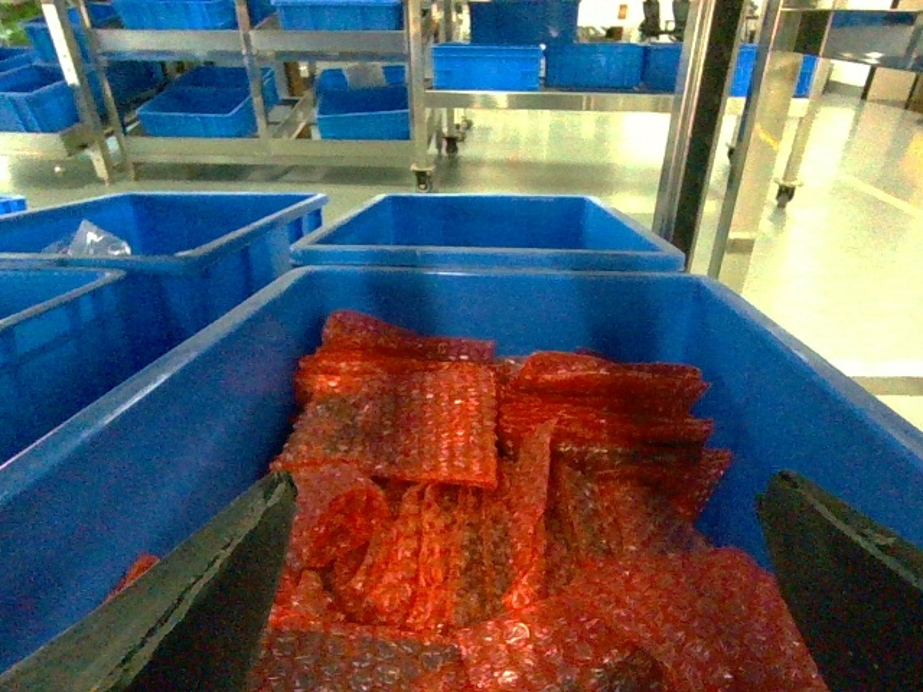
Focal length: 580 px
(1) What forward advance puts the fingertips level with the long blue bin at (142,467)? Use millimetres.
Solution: The long blue bin at (142,467) lies ahead of the gripper tips, along the gripper axis, by 119 millimetres.
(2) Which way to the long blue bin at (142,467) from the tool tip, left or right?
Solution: With the gripper as reference, the long blue bin at (142,467) sits to the left.
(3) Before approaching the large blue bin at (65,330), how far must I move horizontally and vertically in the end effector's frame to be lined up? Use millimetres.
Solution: The in-plane displacement from the gripper axis to the large blue bin at (65,330) amounts to 313 millimetres left and 124 millimetres down.
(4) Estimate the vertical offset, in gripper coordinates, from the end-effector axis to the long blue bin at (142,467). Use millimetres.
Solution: The up/down offset of the long blue bin at (142,467) from the tool axis, in gripper coordinates, is 101 millimetres down.
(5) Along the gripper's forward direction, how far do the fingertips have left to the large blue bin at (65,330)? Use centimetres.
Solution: Moving straight along its axis, the tool tip reaches the level of the large blue bin at (65,330) after 29.3 centimetres.
